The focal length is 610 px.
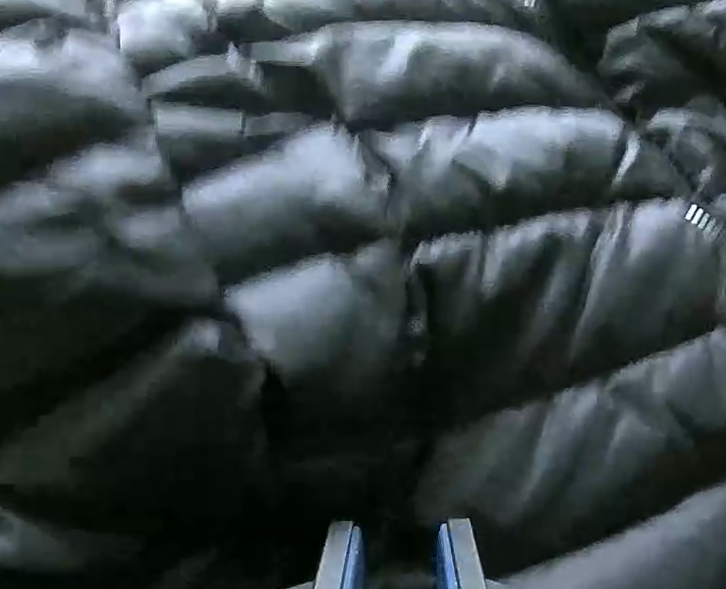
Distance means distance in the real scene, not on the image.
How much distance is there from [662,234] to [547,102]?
0.06 m

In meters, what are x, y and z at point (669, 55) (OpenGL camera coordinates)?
(0.124, 0.105, -0.218)

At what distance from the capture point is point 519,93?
0.644 feet

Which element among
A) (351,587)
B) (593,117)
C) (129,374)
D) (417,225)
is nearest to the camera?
(351,587)

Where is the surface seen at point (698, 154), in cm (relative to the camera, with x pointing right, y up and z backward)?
(12.7, 5.8, -20.5)

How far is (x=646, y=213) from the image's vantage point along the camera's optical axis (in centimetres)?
18.7

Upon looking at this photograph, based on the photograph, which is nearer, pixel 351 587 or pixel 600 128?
pixel 351 587

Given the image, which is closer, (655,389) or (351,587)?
(351,587)

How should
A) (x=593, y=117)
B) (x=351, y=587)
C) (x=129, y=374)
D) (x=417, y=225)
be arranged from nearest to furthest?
(x=351, y=587), (x=129, y=374), (x=417, y=225), (x=593, y=117)

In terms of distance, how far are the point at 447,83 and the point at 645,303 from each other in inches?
3.69

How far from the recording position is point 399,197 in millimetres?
165

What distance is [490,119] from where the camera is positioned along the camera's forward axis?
7.42 inches

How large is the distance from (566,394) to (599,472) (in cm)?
2.5

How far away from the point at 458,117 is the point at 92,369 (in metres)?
0.13

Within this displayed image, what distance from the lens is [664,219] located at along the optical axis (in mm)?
186

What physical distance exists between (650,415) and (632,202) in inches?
2.85

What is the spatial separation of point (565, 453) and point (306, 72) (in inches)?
5.37

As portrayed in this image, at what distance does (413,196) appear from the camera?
166 millimetres

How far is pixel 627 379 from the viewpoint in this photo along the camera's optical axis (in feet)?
0.56

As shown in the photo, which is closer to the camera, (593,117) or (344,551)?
(344,551)

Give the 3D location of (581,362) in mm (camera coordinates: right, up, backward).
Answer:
(64, -19, -170)

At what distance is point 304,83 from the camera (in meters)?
0.18

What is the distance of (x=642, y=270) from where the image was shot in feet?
0.58
